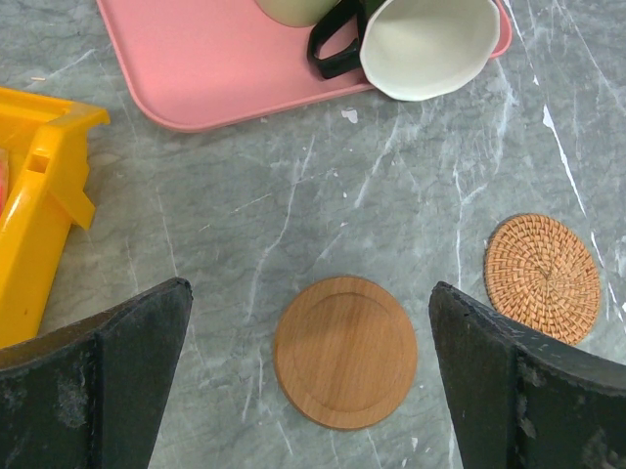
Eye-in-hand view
1. Camera distance of the spot at [608, 119]?
The depth is 0.368 m.
2. Judging from the image, how far is the spot at [49, 228] from the spot at [624, 309]?
Roughly 0.389 m.
3. how far is it the spot at [558, 89] to the spot at [443, 197]
My estimate is 0.168 m.
4. What's the range from the camera to the spot at [584, 119]?
It's roughly 0.361 m from the lens.
